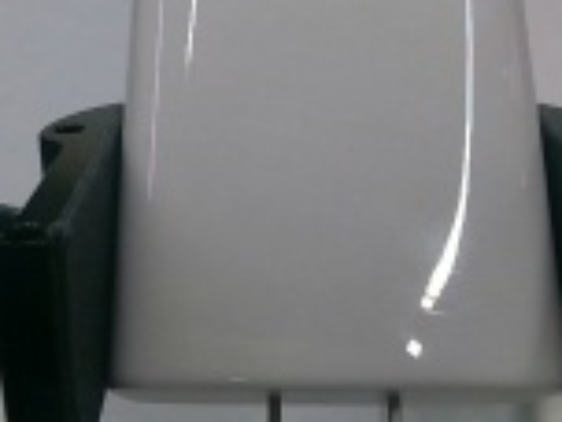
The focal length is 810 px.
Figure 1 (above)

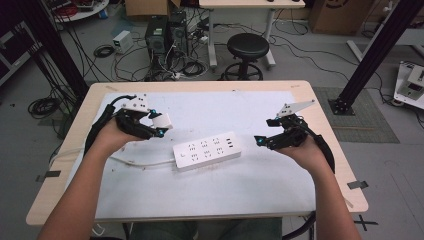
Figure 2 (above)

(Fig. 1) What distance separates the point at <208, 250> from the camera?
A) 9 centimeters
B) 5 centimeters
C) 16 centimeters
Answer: A
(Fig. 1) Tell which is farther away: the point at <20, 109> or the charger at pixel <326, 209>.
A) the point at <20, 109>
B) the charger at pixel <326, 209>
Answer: A
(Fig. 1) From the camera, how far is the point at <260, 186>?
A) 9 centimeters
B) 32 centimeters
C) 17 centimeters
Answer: A
